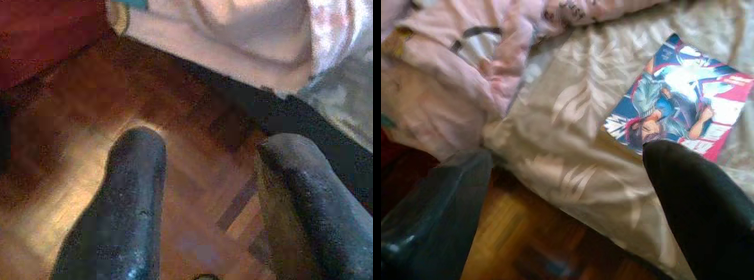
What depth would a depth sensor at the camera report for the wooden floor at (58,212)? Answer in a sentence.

The camera is 648 mm from the wooden floor at (58,212).

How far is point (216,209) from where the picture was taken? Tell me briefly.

About 660 mm.

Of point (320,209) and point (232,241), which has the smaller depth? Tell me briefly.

Point (320,209).

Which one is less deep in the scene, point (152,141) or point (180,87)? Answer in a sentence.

The closer one is point (152,141).

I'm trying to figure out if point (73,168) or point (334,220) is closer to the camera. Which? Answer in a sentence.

Point (334,220) is closer to the camera.

